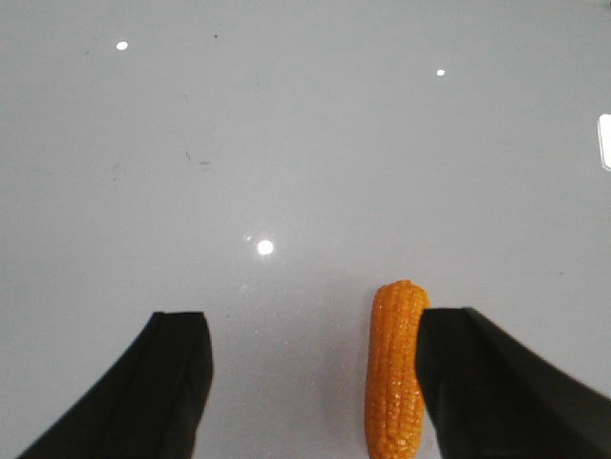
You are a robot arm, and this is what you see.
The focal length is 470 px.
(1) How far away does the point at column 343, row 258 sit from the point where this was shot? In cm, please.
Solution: About 42.3 centimeters from the camera.
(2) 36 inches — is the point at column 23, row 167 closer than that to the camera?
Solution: Yep.
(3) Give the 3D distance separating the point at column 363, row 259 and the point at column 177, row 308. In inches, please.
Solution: approx 6.6 inches
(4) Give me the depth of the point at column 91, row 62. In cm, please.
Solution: Approximately 59.2 centimeters.
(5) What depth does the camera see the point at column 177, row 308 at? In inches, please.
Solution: Roughly 15.7 inches from the viewpoint.
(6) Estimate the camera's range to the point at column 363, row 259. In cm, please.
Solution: 42.2 centimeters, roughly.
